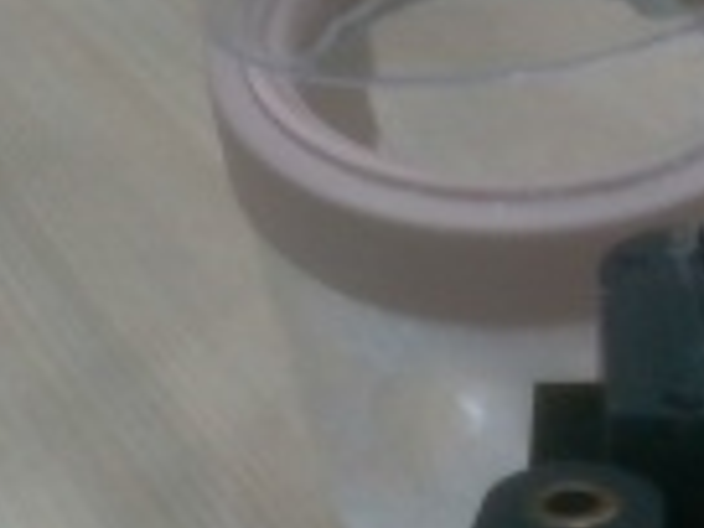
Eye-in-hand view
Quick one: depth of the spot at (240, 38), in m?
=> 0.145 m
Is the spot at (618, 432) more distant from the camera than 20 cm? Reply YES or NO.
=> NO
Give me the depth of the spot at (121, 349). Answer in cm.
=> 24.0 cm
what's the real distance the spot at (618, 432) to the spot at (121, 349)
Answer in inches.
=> 6.9 in
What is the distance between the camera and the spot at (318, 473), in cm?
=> 21.1 cm
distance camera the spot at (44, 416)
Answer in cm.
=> 23.0 cm
